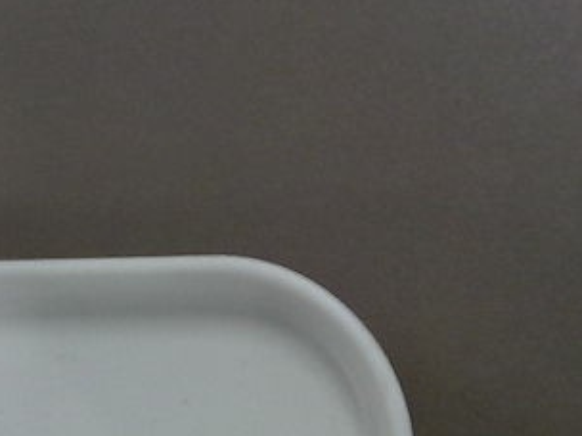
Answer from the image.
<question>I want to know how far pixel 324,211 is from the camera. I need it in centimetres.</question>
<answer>18.5 centimetres</answer>
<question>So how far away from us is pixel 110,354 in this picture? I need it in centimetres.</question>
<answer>18.2 centimetres</answer>
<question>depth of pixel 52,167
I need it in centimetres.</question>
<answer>19.7 centimetres</answer>
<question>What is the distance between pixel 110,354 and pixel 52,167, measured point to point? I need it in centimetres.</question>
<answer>4.5 centimetres</answer>
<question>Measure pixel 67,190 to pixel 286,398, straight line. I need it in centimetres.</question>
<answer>6.7 centimetres</answer>
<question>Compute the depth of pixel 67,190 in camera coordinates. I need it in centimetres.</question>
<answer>19.6 centimetres</answer>
